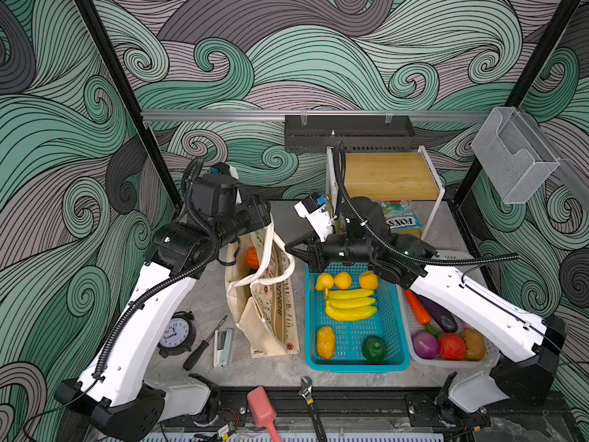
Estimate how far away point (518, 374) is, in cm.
42.3
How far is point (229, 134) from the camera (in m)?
1.04
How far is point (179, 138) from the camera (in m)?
1.05
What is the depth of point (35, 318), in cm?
62.1
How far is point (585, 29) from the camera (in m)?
0.72
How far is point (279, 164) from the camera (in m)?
1.15
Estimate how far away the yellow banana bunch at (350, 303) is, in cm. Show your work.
Actual size ≈ 15.1 cm
Edge pixels: (325, 303), (374, 303)
Apparent size = 374 − 325 = 49 px
Focal length ≈ 290 px
Depth = focal length × actual size / apparent size = 290 × 15.1 / 49 = 89.4 cm
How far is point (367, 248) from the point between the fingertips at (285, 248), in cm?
19.3
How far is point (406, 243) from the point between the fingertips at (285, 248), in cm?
26.0
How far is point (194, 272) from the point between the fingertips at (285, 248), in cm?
26.4
